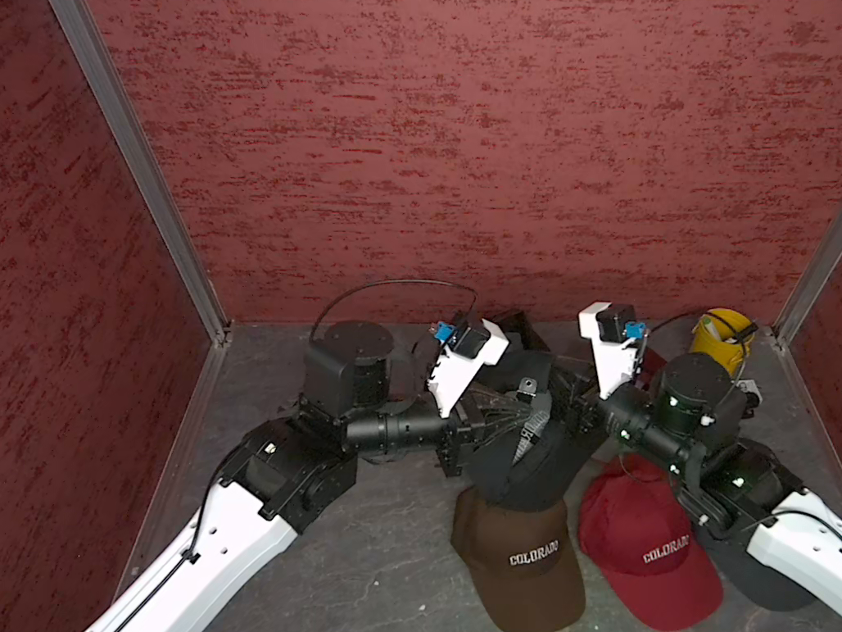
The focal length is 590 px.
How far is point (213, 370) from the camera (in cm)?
121.2
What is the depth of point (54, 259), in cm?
78.6
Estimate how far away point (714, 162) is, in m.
0.98
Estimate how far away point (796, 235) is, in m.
1.09
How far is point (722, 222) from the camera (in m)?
1.07
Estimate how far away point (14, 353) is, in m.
0.72
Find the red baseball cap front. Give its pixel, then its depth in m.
(644, 539), 0.854 m
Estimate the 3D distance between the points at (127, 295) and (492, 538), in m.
0.70
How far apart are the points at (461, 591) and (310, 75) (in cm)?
79.4
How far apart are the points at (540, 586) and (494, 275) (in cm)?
58.6
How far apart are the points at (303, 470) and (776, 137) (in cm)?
90.7
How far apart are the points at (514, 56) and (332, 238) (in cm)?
45.2
